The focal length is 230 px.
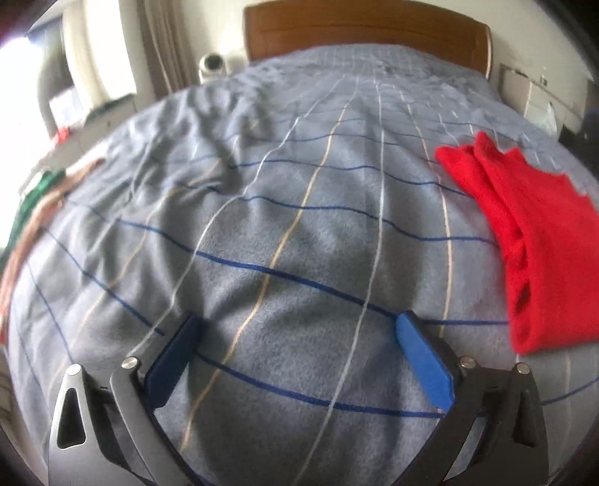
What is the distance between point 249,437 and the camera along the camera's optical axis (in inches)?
2.50

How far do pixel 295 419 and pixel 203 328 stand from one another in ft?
0.187

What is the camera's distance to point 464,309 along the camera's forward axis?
87 millimetres

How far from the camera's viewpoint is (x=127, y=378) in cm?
5.1

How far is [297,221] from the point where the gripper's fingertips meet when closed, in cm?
5.1

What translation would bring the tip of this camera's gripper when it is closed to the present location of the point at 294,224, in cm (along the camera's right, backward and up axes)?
(-0.2, -0.1, 4.9)

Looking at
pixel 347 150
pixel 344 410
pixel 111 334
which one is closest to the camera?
pixel 344 410

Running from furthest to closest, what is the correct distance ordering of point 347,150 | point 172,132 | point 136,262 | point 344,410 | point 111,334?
point 172,132
point 347,150
point 136,262
point 111,334
point 344,410

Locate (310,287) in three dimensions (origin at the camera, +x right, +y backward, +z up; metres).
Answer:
(0.006, -0.106, -0.018)

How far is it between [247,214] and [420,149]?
17.7cm

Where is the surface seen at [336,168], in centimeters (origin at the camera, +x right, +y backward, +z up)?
(3.0, -17.2, 6.3)

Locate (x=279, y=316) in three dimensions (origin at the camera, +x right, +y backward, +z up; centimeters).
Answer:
(-0.8, -9.7, -2.9)

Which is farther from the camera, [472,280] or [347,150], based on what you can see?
[347,150]

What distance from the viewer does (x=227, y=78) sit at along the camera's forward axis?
2.282 ft

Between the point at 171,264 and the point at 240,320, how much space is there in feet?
0.186

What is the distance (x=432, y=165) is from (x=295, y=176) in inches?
4.73

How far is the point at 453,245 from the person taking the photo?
11.2 centimetres

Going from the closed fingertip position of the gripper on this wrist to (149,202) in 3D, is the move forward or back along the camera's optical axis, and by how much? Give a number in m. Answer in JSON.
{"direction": "forward", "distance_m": 0.034}

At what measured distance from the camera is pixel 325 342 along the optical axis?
89 mm

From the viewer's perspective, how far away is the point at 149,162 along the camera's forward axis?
222 millimetres

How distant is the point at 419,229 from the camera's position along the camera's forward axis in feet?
0.400

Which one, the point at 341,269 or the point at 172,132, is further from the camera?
the point at 172,132

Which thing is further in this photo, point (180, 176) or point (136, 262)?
point (180, 176)

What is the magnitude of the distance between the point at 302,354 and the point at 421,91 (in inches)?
27.10

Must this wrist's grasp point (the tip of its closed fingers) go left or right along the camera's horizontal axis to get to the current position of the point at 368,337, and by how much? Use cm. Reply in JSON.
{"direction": "right", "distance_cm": 3.0}

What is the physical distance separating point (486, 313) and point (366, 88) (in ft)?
1.669

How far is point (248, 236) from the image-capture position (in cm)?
12.9
